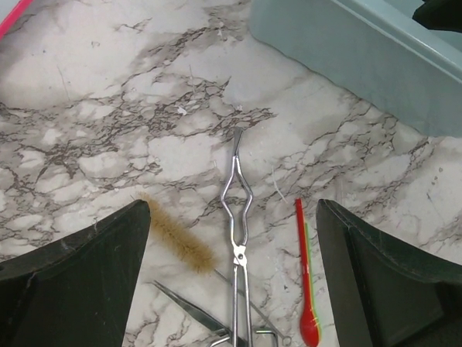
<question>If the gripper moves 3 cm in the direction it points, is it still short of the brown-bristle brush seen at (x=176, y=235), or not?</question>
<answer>yep</answer>
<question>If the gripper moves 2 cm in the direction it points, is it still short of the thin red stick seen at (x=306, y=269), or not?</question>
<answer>yep</answer>
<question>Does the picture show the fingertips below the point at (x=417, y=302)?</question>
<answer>Nope.</answer>
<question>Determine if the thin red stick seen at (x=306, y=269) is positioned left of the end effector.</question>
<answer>nope</answer>
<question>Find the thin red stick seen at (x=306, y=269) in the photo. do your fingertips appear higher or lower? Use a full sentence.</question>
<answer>The fingertips are higher in the photo.</answer>
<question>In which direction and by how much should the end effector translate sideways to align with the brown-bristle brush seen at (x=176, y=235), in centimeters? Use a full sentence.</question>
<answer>The left/right gap between the gripper fingers and the brown-bristle brush seen at (x=176, y=235) measures 6.0 cm left.</answer>
